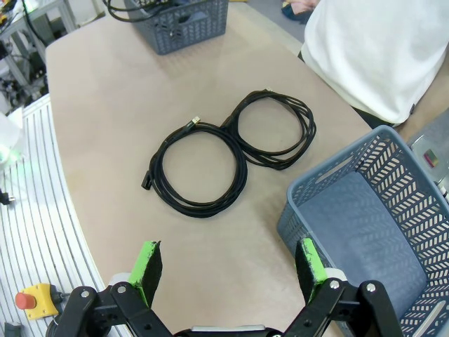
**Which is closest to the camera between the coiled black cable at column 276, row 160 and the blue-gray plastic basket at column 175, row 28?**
the coiled black cable

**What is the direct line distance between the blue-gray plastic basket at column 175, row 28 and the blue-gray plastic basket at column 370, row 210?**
I get 57 centimeters.

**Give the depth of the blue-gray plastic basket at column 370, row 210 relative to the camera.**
Looks like 40 centimeters.

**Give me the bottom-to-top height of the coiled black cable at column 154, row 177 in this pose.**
It's 2 centimeters tall.

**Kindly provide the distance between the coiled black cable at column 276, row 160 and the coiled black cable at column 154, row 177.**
My estimate is 21 centimeters.

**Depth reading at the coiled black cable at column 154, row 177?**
Roughly 41 centimeters from the viewpoint.

